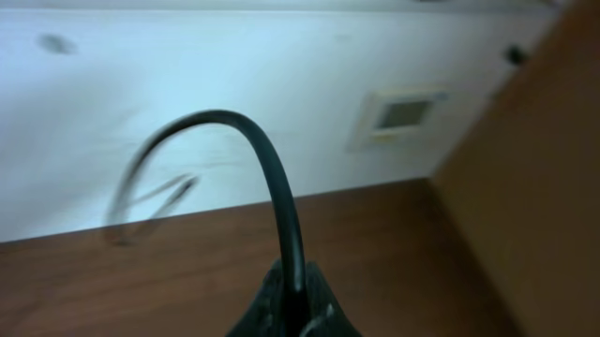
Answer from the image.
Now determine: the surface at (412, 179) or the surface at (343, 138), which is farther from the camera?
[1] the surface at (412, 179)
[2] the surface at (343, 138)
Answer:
[1]
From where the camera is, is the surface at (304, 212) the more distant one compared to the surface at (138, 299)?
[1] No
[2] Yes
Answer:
[2]
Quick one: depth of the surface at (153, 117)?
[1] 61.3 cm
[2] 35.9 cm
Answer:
[2]
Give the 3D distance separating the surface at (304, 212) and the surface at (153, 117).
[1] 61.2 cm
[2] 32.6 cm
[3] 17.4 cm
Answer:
[2]
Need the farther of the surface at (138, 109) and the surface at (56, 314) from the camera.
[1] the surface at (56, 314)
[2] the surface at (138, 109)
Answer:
[1]
